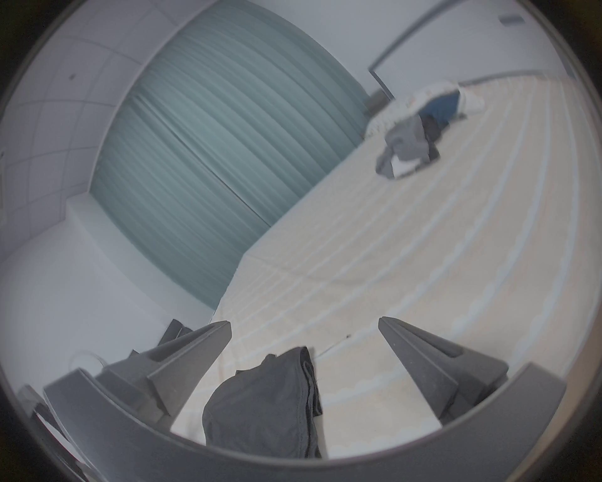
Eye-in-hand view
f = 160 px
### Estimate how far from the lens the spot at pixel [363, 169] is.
0.698 metres

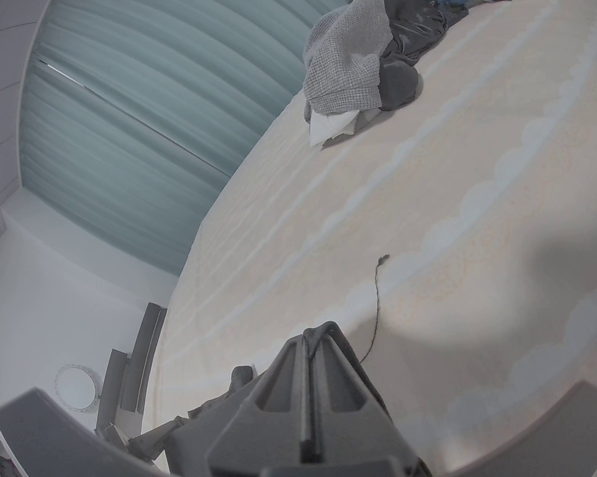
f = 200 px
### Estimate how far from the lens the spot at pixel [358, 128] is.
0.205 metres

